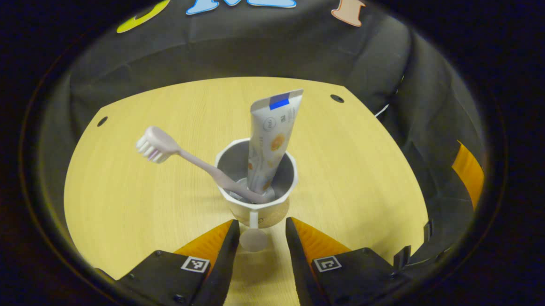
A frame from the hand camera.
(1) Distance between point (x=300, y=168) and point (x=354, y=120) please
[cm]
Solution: 30.4 cm
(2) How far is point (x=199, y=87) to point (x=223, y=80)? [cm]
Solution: 9.8 cm
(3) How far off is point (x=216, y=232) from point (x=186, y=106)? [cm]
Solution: 39.5 cm
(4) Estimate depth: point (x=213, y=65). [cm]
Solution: 42.9 cm
